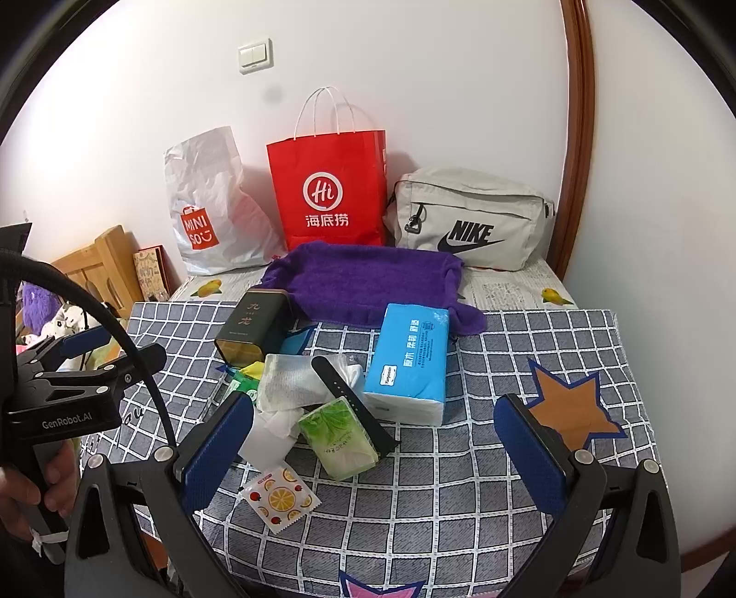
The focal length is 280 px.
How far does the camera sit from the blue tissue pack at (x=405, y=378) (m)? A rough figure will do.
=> 0.30 m
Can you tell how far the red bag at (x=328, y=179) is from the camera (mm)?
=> 520 mm
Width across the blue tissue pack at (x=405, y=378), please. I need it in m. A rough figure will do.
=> 0.09 m
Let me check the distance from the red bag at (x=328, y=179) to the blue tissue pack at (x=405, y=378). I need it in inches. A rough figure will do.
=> 17 in
